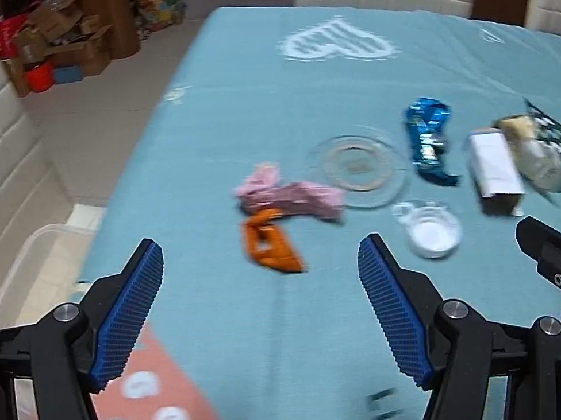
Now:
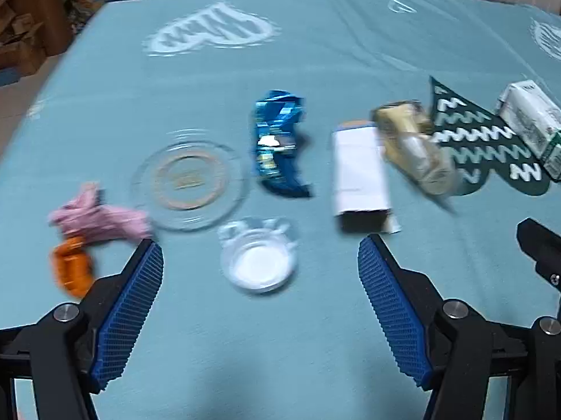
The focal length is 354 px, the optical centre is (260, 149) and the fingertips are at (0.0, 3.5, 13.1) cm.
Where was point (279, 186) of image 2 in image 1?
[437, 174]
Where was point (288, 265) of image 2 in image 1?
[454, 236]
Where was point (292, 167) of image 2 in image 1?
[442, 161]
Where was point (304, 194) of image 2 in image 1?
[452, 183]
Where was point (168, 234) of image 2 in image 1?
[349, 210]
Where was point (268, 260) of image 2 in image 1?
[439, 232]
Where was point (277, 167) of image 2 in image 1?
[437, 159]
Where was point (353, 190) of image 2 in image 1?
[497, 178]
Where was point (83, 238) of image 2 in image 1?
[277, 210]
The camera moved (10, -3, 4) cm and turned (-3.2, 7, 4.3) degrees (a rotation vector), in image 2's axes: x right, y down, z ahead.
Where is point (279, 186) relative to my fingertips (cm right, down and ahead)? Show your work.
Same point in image 1: (437, 174)
Lens distortion: too large to triangulate
Estimated depth ~ 24.3 cm
Right of the camera = (x - centre x) * depth / focal length = (279 - 260) * 24.3 / 354 = 1.3 cm
Down from the camera = (y - centre y) * depth / focal length = (186 - 149) * 24.3 / 354 = 2.5 cm
Offset = (right, down, depth) - fingertips = (1.3, 2.5, 24.3) - (0.0, 3.5, 13.1) = (1.3, -1.0, 11.2) cm
Is that point where the fingertips would close? no
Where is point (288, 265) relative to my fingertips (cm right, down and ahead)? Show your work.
Same point in image 1: (454, 236)
Lens distortion: too large to triangulate
Estimated depth ~ 20.5 cm
Right of the camera ~ 1.7 cm
Down from the camera ~ 7.0 cm
Offset = (right, down, depth) - fingertips = (1.7, 7.0, 20.5) - (0.0, 3.5, 13.1) = (1.7, 3.5, 7.4) cm
Is that point where the fingertips would close? no
